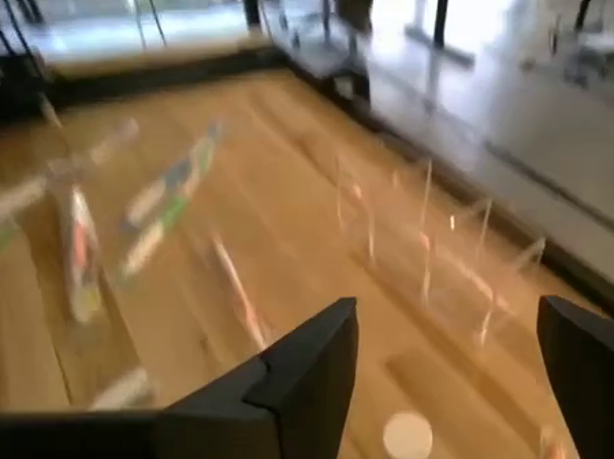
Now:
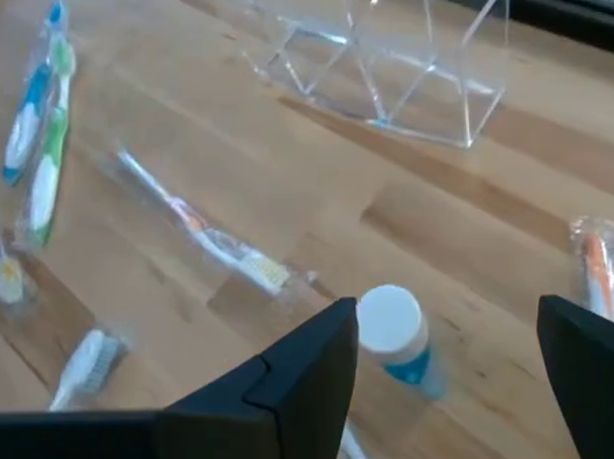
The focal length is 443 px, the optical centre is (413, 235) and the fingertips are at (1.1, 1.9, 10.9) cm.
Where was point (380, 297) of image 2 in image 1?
[404, 420]
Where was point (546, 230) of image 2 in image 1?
[522, 427]
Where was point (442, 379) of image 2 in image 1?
out of view
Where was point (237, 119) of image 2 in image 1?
[313, 255]
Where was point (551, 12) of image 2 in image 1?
[570, 272]
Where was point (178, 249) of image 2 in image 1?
[230, 332]
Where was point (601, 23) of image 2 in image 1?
[602, 293]
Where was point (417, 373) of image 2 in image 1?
out of view
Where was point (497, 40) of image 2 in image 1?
[528, 276]
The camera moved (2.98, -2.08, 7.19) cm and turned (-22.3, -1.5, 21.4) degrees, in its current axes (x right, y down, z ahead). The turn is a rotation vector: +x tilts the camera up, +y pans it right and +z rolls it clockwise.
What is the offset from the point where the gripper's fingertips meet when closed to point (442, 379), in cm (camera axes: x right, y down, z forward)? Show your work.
Match in image 1: out of view, so can't triangulate
Estimated depth ≈ 21.2 cm
Right of the camera = (x − centre x) × depth / focal length = (442 − 413) × 21.2 / 443 = 1.4 cm
Down from the camera = (y − centre y) × depth / focal length = (379 − 235) × 21.2 / 443 = 6.9 cm
From the fingertips = (right, down, depth) − fingertips = (1.4, 6.9, 21.2) − (1.1, 1.9, 10.9) = (0.3, 5.0, 10.3) cm
Between the fingers? no
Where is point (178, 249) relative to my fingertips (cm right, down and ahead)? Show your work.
Match in image 1: (230, 332)
Lens distortion: small
Corrected for the turn = (230, 332) rotated by (22.3, 1.5, -21.4) degrees = (264, 217)
Disparity in x = 264 − 178 = 86 px
Pixels from centre = 264 − 413 = -149 px
Depth = (focal length × move right − pixels from centre × move ahead) / disparity = (443 × 2.98 − (-149) × 7.19) / 86 = (1320.14 − (-1071.31)) / 86 = 2391.45 / 86 = 27.8 cm
Right of the camera ≈ -14.9 cm
Down from the camera ≈ 0.9 cm
From the fingertips = (right, down, depth) − fingertips = (-14.9, 0.9, 27.8) − (1.1, 1.9, 10.9) = (-16.0, -1.0, 16.9) cm
Between the fingers? no
